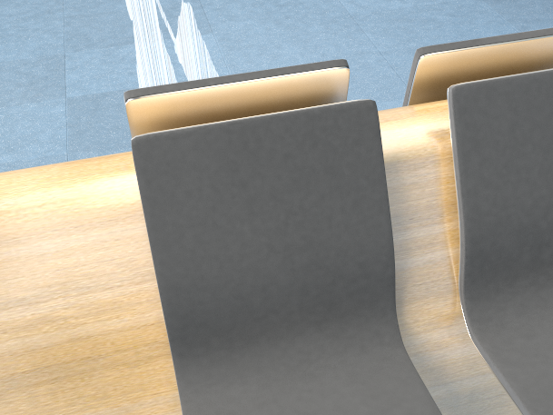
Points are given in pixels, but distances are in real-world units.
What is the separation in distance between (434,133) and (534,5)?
287 cm

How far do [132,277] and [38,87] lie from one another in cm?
235

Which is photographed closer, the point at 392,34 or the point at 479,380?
the point at 479,380

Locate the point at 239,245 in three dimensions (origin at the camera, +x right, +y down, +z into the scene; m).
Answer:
(-0.07, 0.08, 1.63)

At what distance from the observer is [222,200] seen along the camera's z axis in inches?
63.0

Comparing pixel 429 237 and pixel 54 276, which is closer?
pixel 54 276

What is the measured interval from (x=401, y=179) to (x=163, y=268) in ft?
1.76

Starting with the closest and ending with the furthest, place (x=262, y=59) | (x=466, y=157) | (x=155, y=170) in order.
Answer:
(x=155, y=170) < (x=466, y=157) < (x=262, y=59)

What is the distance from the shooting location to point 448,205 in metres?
1.77

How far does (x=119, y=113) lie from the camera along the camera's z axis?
3.53m

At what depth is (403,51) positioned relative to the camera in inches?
152

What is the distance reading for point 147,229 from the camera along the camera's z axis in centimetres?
159

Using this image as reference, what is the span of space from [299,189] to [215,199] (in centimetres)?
17

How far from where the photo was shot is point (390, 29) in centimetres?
409

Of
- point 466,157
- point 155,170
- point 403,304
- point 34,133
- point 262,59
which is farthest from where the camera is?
point 262,59

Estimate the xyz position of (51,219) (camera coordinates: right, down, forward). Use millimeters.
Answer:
(-439, 23, 1620)

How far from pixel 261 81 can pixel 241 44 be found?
2.38 m

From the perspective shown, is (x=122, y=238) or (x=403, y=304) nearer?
(x=122, y=238)

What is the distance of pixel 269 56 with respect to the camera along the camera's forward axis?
3.91 m

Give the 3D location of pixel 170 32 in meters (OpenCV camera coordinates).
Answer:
(-0.36, -0.59, 2.75)

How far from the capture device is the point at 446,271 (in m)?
1.81

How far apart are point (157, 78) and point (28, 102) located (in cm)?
120

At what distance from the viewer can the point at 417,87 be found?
1877mm
